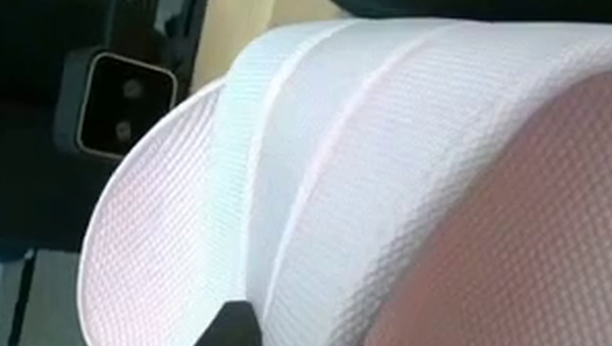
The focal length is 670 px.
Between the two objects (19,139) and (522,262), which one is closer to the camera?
(522,262)

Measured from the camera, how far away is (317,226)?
89 mm

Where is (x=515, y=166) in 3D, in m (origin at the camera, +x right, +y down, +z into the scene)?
(0.036, -0.001, 0.126)

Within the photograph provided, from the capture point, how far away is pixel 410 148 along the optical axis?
8.3 centimetres

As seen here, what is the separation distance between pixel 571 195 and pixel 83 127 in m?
0.204

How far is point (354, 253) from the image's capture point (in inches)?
3.13

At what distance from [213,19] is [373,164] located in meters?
0.232

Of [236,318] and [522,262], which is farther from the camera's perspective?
[522,262]

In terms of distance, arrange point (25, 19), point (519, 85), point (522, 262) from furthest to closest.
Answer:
point (25, 19) > point (522, 262) > point (519, 85)

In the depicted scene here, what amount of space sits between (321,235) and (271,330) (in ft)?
0.046

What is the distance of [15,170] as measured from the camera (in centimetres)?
66.5

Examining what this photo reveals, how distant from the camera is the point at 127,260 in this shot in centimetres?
16.9

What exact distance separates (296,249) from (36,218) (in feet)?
2.233

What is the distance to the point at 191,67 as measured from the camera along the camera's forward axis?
1.004 ft

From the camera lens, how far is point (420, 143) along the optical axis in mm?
82

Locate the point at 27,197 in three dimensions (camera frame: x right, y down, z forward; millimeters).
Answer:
(-300, 26, 684)

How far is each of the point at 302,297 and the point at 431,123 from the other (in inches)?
1.03

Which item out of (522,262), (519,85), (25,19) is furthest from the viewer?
(25,19)

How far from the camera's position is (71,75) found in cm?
27.7

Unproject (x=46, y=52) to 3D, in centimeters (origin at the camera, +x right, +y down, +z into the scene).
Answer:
(-27.4, -12.7, 67.9)

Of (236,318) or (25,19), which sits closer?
(236,318)

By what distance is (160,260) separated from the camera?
16.7cm

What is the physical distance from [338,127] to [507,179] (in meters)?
0.044
